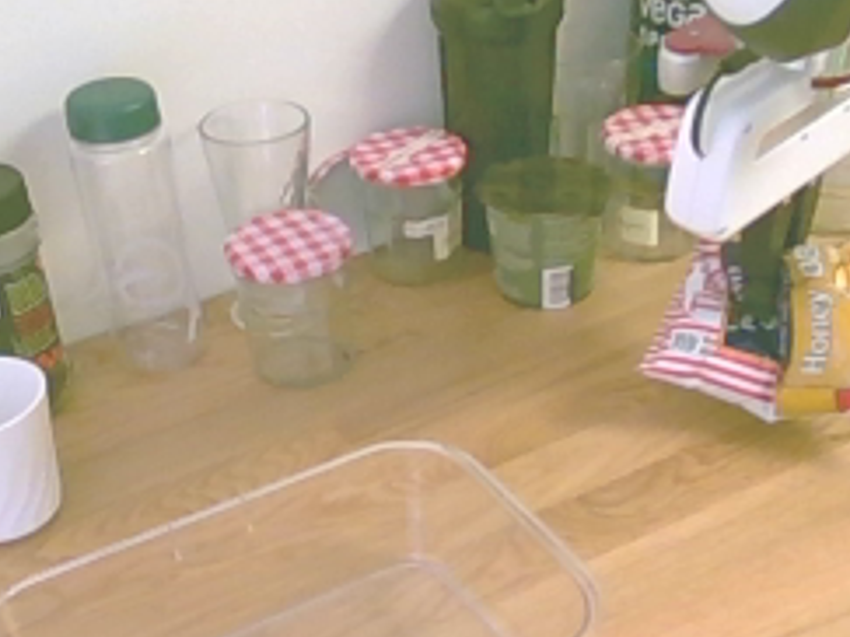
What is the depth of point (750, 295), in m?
0.822
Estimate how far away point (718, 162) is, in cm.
68.6
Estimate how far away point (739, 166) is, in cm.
69.3
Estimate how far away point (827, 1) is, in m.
0.539
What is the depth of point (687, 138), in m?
0.694
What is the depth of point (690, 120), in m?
0.679
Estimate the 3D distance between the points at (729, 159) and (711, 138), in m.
0.014
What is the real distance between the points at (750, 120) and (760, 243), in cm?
12.1
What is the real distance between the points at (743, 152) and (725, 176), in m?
0.015
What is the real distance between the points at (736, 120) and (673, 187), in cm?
4.9
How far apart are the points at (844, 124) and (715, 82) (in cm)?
12.8
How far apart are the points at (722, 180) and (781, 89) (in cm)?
5.6
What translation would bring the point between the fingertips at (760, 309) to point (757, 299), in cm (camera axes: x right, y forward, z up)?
-0.7, -1.7, 0.5
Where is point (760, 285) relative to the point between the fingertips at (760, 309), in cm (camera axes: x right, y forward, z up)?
-0.7, -2.6, 1.2
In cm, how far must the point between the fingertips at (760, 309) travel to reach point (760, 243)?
6.0
